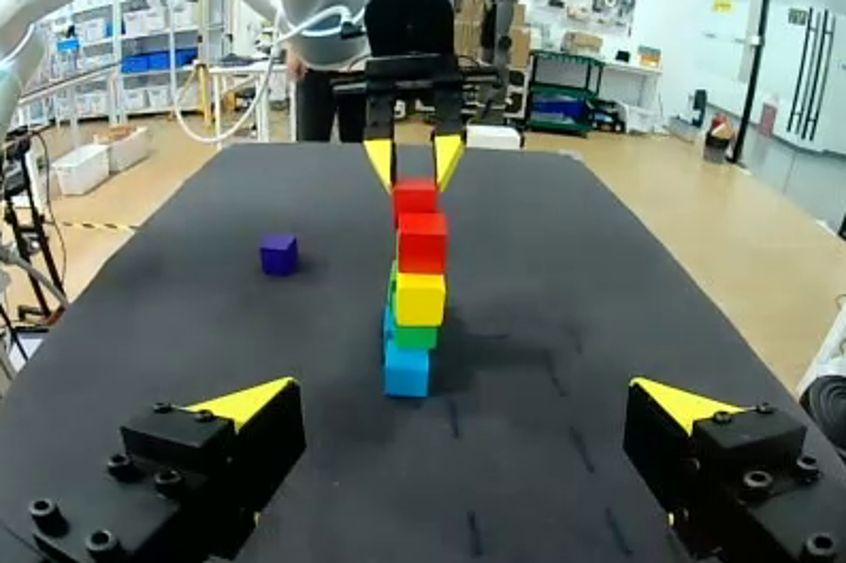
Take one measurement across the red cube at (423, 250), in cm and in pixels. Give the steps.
True size ≈ 3.8 cm
Endpoints: (423, 214), (423, 274)
Size in pixels = 274 - 214 = 60 px
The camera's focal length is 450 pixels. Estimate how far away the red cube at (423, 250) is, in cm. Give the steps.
Distance from the camera = focal length * true size / size in pixels = 450 * 3.8 / 60 = 28.5 cm
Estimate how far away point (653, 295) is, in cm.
45.4
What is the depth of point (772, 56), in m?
3.410
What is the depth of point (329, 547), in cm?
19.0
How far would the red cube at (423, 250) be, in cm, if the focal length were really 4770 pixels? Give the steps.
Distance from the camera = focal length * true size / size in pixels = 4770 * 3.8 / 60 = 302.1 cm
